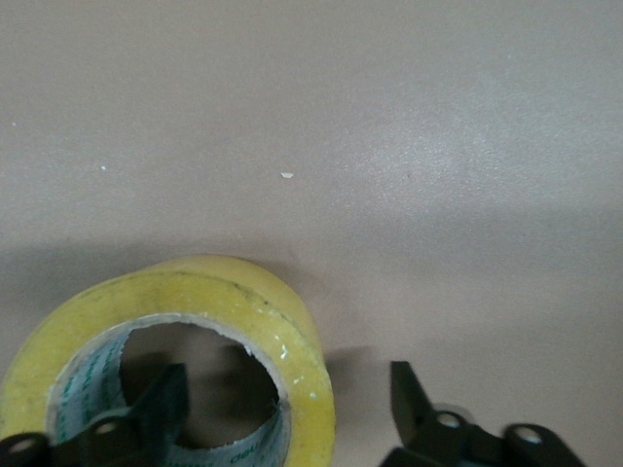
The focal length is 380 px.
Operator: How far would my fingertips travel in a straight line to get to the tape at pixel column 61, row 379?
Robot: 84 millimetres
